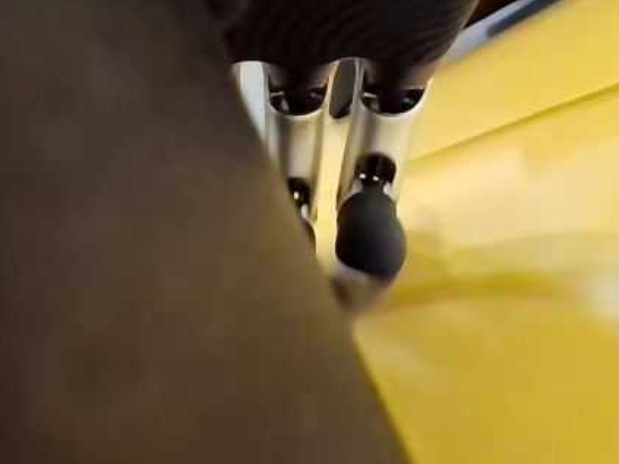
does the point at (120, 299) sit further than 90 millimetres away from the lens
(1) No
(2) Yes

(1) No

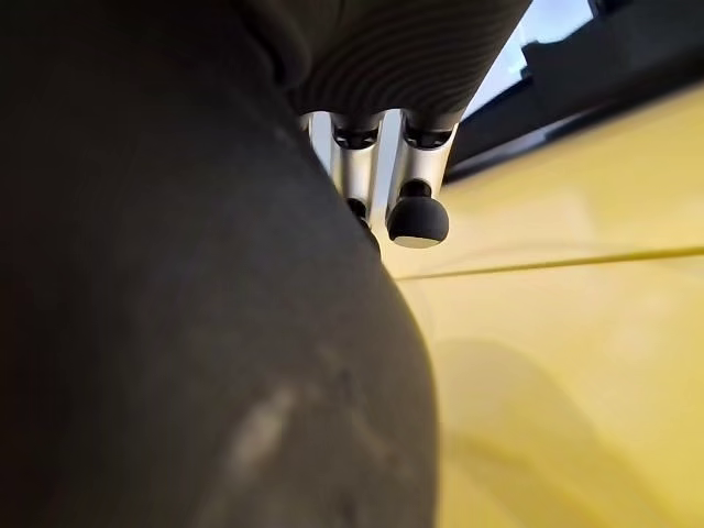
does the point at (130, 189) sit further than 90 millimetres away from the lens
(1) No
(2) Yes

(1) No

